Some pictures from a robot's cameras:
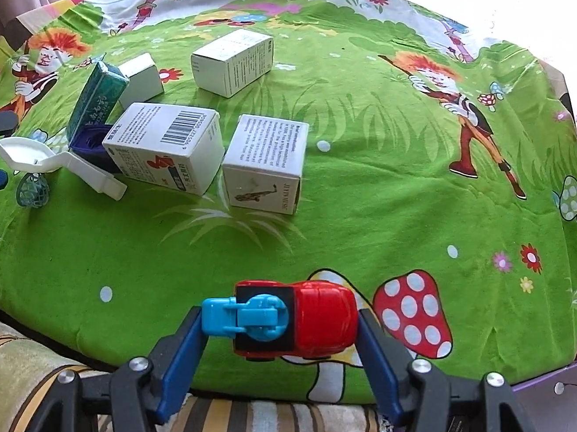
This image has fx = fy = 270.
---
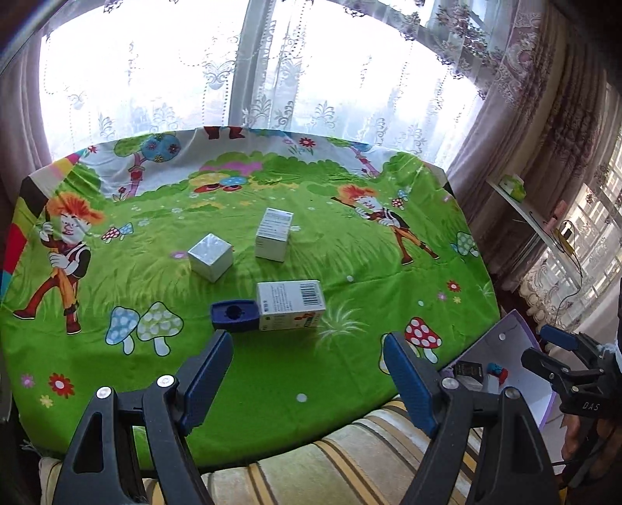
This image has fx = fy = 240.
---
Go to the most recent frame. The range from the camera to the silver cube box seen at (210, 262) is 26.1 centimeters.
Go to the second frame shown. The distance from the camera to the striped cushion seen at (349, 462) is 13.8 centimeters.
